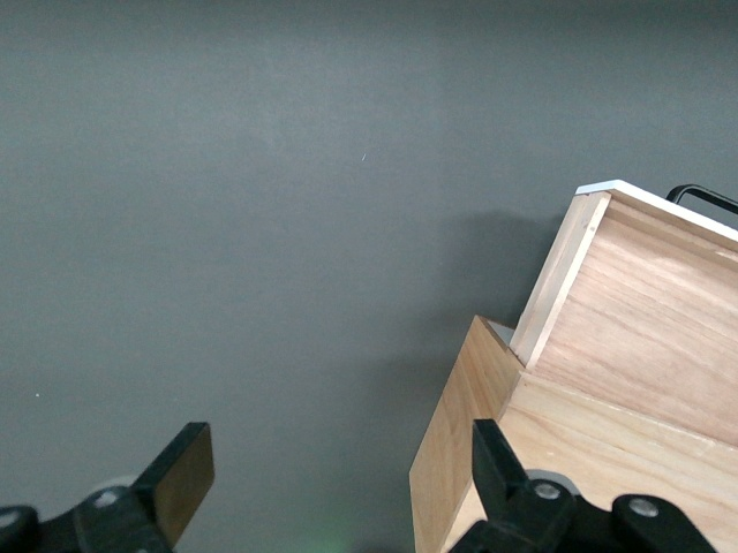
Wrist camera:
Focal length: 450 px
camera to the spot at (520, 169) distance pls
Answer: 0.566 m.
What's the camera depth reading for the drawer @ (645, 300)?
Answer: 0.479 m.
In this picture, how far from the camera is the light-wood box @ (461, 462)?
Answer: 0.463 m.
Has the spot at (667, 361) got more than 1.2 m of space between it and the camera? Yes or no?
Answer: No.
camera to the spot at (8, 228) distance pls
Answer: 0.602 m.
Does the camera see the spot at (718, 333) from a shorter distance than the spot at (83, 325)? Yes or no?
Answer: Yes.
